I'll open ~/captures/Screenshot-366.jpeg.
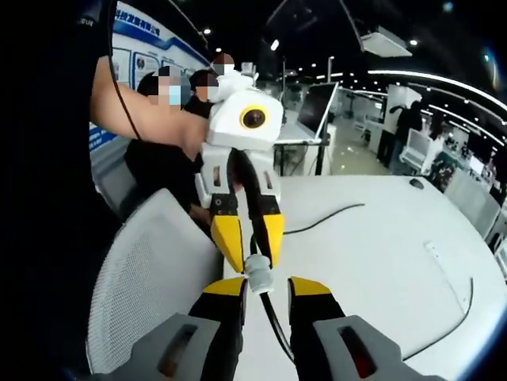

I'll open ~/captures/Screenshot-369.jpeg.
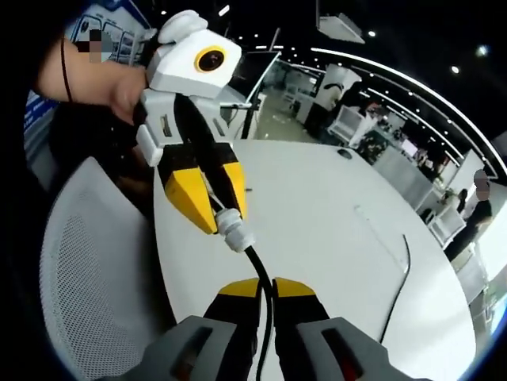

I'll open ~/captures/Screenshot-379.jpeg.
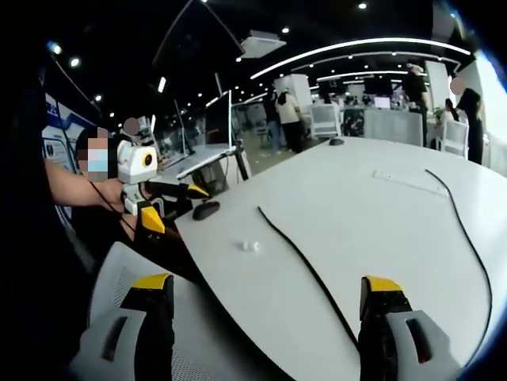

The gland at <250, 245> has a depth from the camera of 36 cm.
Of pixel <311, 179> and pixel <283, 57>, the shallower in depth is pixel <311, 179>.
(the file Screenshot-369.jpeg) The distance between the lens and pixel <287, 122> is 368 cm.
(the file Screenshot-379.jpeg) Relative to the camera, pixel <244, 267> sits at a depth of 31 cm.
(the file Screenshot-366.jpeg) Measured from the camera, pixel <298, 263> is 33 cm away.
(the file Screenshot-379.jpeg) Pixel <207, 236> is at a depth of 42 cm.
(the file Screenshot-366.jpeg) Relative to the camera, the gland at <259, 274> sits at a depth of 11 cm.
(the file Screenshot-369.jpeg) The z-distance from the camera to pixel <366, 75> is 330 cm.
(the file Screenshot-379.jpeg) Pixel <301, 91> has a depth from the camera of 411 cm.
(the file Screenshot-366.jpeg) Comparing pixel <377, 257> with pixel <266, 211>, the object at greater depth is pixel <377, 257>.
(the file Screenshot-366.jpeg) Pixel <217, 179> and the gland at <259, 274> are 9 cm apart.
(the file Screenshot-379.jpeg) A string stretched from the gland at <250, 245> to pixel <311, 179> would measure 34 cm.
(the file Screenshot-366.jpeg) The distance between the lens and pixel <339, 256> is 34 cm.
